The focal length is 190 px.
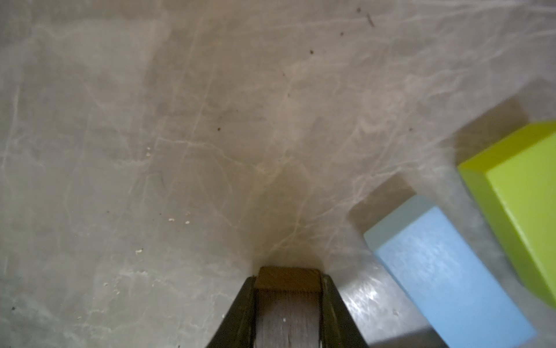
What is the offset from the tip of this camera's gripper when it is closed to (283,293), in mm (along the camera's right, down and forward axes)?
(-1, -5, -14)

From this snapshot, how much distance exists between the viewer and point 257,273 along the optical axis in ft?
0.335

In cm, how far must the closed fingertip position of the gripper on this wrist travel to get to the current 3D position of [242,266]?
2.4

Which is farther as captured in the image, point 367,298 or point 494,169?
point 367,298

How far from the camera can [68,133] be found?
106mm

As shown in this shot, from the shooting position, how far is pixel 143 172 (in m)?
0.103

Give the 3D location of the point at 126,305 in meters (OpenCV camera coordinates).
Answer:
(-0.095, 0.073, 0.118)

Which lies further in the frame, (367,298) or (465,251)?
(367,298)

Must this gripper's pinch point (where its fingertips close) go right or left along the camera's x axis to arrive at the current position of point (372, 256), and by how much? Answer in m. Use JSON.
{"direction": "right", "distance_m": 0.041}

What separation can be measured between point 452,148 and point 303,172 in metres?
0.062

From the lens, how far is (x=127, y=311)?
118 mm

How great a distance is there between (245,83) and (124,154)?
0.074 metres

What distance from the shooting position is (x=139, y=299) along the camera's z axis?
0.116 m

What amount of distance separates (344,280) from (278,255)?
3.4 centimetres

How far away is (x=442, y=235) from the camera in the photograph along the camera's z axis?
0.073 m

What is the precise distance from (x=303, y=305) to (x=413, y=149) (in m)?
0.076

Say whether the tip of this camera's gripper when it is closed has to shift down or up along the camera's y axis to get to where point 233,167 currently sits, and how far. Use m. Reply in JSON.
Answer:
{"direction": "up", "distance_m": 0.054}

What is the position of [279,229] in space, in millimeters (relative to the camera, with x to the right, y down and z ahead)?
(-2, 25, 96)

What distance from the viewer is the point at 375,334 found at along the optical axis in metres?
0.098

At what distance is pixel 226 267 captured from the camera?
0.104 m

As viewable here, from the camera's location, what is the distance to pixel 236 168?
0.095 meters

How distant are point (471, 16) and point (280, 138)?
84 mm

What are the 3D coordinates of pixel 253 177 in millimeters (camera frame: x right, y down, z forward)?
(-15, 1, 95)

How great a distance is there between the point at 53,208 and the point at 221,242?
0.105 meters
